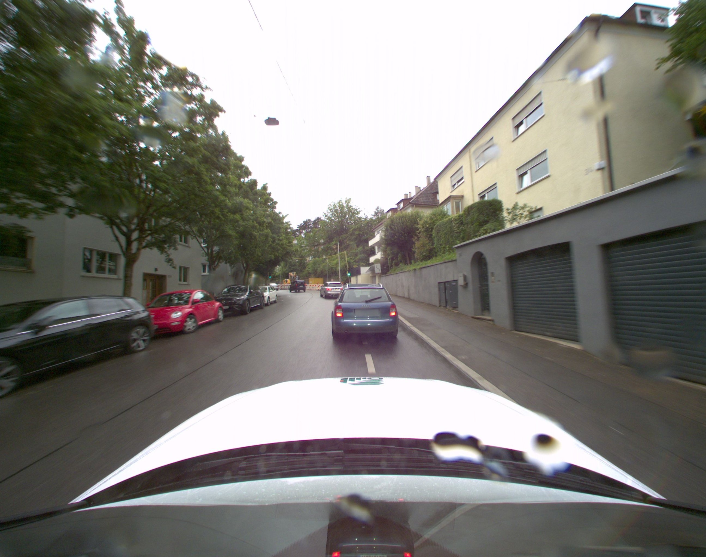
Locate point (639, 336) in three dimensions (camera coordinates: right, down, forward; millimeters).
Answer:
(4274, 900, 4013)

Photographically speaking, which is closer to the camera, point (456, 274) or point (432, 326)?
point (432, 326)

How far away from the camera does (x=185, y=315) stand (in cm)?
867

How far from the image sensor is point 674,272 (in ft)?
11.7

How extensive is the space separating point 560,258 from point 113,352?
1073 cm

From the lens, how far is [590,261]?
4.69 meters

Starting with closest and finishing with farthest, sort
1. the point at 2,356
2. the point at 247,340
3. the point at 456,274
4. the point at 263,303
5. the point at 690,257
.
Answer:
the point at 690,257 → the point at 2,356 → the point at 247,340 → the point at 456,274 → the point at 263,303

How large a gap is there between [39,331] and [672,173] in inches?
386

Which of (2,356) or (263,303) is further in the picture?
(263,303)

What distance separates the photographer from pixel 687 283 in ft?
11.2

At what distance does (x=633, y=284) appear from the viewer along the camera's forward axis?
410 centimetres

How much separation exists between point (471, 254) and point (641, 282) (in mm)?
5250

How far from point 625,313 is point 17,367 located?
380 inches

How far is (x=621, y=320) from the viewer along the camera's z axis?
14.1 ft

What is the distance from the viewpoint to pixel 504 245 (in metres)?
7.26

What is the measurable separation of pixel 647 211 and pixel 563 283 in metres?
2.14

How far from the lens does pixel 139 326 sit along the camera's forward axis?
6578 mm

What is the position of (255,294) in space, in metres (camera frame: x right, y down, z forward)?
(-6.03, 1.01, 15.53)

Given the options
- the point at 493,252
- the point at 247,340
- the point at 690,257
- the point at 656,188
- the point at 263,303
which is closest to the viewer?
the point at 690,257

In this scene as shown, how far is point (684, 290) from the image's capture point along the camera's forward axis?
3.49m

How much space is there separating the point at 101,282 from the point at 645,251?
19.0 metres

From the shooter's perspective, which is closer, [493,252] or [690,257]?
[690,257]

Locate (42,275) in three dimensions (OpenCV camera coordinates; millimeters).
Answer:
(-12342, -36, 10340)
